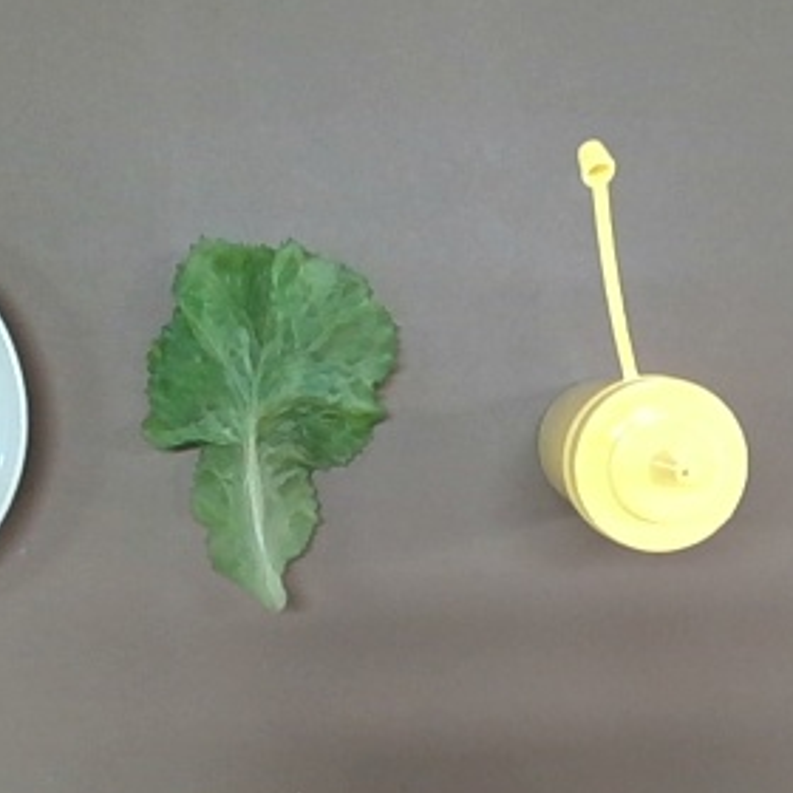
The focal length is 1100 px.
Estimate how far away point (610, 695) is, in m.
0.57
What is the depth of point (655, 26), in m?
0.52
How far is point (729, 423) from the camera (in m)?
0.38
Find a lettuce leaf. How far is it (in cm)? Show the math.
Location: (276, 355)
Endpoints: (193, 509), (324, 258)
Span in pixels = √((324 - 193)² + (509 - 258)²) = 283 px
Physical span ≈ 13.8 cm
Distance from the camera = focal length × physical span / span in pixels = 1100 × 13.8 / 283 = 53.6 cm
